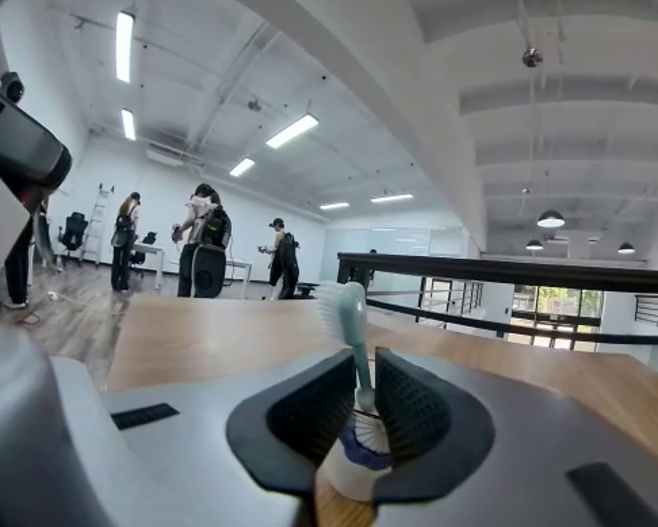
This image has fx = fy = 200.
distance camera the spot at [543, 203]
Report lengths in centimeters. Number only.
386.3
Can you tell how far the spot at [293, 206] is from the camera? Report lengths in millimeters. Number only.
7115
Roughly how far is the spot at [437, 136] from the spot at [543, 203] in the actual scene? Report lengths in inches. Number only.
206.6
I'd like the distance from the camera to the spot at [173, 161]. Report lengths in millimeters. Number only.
4661
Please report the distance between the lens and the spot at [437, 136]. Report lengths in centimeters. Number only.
193.7
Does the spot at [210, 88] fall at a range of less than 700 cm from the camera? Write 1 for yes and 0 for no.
1
